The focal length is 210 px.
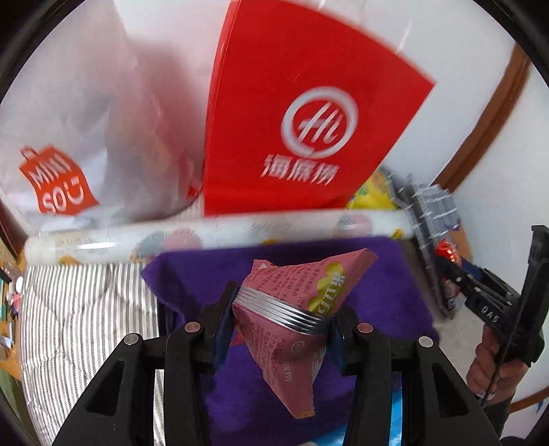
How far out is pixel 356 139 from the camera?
8.76 inches

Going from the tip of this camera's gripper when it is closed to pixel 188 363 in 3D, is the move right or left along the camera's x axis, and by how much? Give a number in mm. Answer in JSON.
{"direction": "left", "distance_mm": 29}

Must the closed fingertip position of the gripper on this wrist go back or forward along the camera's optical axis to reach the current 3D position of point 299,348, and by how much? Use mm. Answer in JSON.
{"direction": "back", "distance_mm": 46}

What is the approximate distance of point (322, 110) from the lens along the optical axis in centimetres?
18.6

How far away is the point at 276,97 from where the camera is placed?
0.166m

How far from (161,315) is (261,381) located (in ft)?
0.379

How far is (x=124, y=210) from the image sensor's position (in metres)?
0.176

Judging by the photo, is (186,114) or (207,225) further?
(186,114)

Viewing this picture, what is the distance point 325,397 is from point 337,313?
16.6 cm

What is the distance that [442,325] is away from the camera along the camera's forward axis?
0.283 m

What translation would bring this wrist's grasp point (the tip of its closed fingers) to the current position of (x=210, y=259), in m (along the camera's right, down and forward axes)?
(-0.071, -0.008, 0.080)

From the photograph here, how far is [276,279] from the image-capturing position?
0.107m

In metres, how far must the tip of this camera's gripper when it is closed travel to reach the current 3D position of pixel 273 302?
0.038

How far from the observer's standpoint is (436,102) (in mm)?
301

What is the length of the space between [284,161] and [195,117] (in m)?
0.155

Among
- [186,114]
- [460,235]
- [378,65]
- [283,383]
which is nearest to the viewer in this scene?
[283,383]

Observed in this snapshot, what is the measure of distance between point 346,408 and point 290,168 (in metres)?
0.290

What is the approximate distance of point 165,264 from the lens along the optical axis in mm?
184

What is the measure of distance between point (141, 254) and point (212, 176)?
0.118 meters

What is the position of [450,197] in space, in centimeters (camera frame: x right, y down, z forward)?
(48.5, -10.2, 44.6)

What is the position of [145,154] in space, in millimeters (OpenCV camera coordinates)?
(-128, -76, 163)

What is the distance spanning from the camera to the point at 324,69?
5.76 inches

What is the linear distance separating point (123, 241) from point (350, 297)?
281mm

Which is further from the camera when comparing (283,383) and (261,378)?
(261,378)

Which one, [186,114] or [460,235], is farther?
[460,235]

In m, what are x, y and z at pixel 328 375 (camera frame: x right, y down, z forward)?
(0.055, 0.157, 0.192)

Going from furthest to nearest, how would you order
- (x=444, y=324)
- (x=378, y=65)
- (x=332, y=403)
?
1. (x=444, y=324)
2. (x=332, y=403)
3. (x=378, y=65)
